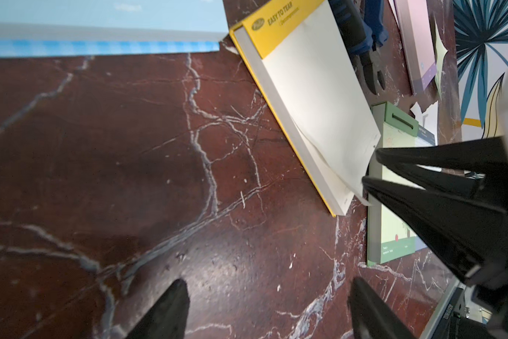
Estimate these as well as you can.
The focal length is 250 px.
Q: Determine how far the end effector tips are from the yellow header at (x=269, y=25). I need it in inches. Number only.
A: 4.8
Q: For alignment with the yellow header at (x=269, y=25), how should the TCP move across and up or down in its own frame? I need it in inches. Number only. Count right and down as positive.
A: [0.1, -3.2]
